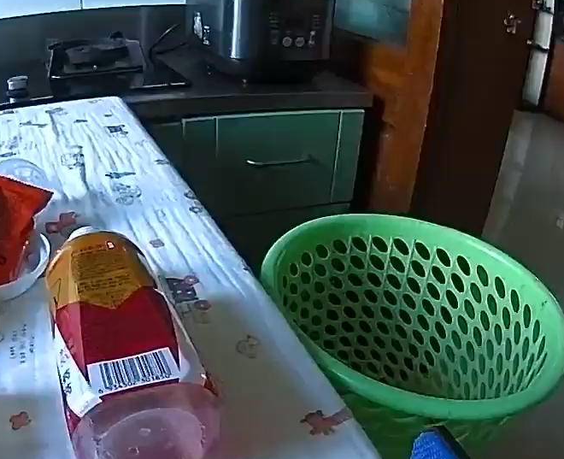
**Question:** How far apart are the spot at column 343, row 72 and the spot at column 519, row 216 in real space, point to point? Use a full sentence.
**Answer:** The distance from the spot at column 343, row 72 to the spot at column 519, row 216 is 1762 mm.

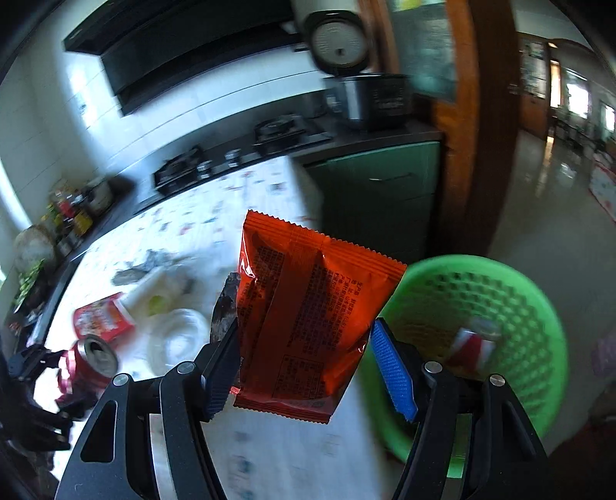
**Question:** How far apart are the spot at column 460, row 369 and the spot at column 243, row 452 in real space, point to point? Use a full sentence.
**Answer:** The distance from the spot at column 460, row 369 to the spot at column 243, row 452 is 312 mm.

